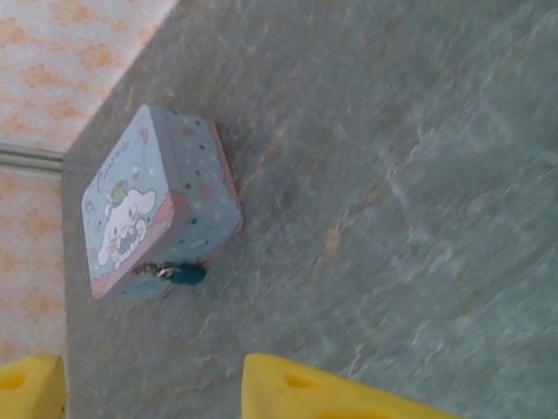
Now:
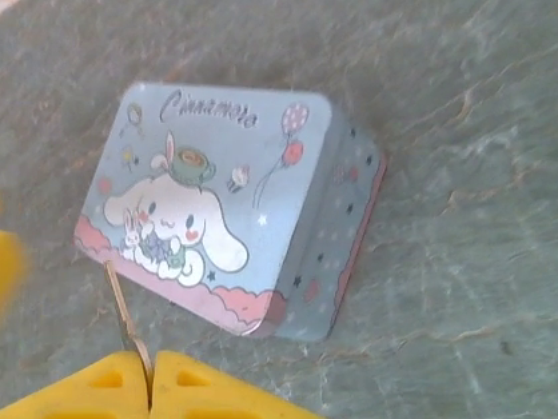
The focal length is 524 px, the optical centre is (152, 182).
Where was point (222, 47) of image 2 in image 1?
[317, 104]
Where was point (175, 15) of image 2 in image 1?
[254, 85]
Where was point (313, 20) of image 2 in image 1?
[415, 46]
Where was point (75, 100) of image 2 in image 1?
hidden
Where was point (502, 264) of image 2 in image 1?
out of view
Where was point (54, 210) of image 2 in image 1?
[190, 321]
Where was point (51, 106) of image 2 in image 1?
hidden
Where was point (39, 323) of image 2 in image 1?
out of view
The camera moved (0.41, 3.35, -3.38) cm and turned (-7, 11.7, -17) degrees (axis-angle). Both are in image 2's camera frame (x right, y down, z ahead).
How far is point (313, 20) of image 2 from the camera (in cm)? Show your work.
In image 1: (415, 46)
Lens distortion: small
Without the rotation = (415, 46) rotated by (7, -11.7, 17) degrees = (334, 55)
Disparity in y = 55 - 20 = 35 px
Pixels from centre = 55 - 182 = -127 px
Depth = (focal length * move down - pixels from centre * move ahead) / disparity = (524 * 3.35 - (-127) * (-3.38)) / 35 = (1755.4 - 429.26) / 35 = 1326.14 / 35 = 37.9 cm
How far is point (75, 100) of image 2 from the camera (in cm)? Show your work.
In image 1: hidden, so can't triangulate
Depth by eye ~ 58.4 cm
